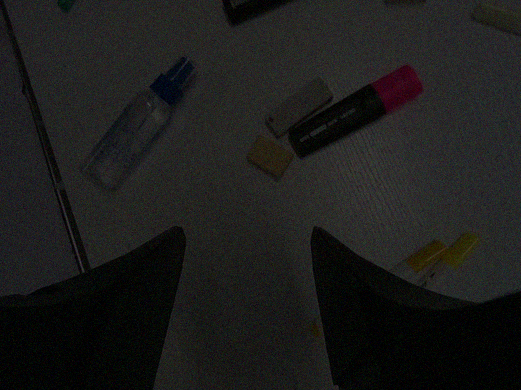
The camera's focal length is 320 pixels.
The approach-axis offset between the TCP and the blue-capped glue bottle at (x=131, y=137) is 12.2 centimetres.
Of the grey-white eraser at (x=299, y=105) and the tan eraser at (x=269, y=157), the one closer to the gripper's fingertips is the tan eraser.
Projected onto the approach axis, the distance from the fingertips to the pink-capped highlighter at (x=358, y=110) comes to 12.6 centimetres.
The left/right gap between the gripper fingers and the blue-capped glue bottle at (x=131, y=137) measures 10.1 centimetres to the left.
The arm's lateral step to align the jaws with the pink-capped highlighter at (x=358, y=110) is 8.0 centimetres to the right.
